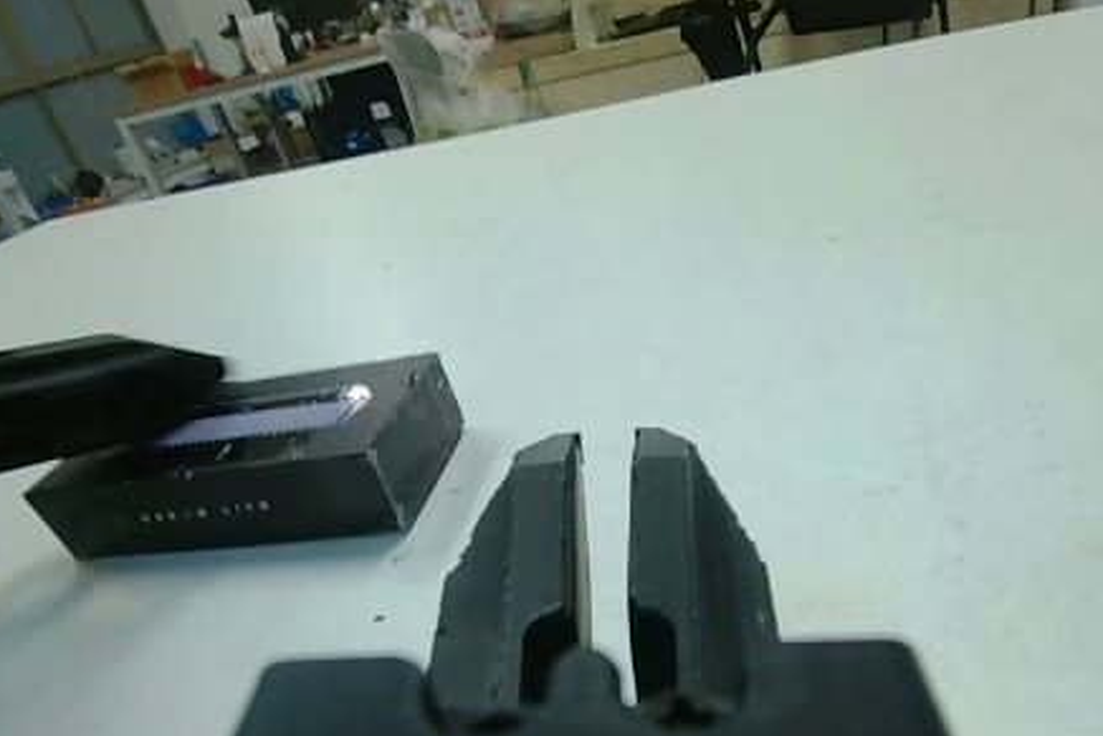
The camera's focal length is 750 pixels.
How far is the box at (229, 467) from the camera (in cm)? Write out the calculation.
True size ≈ 13.3 cm
Opposite edges: (26, 496), (459, 436)
Apparent size = √((459 - 26)² + (496 - 436)²) = 437 px
Depth = focal length × true size / apparent size = 750 × 13.3 / 437 = 22.8 cm
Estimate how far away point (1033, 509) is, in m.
0.169
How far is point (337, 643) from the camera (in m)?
0.183
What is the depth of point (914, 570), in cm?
16.2
